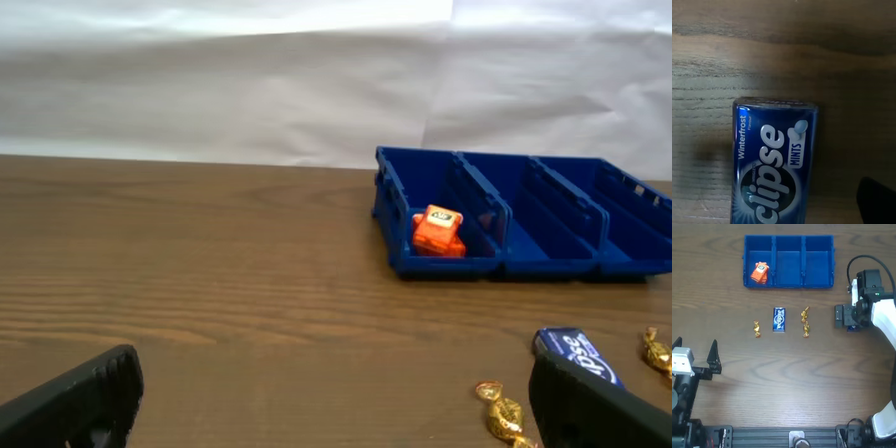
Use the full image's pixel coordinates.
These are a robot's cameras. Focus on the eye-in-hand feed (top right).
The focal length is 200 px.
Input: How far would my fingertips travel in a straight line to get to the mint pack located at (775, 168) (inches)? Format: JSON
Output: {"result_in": 0.3}
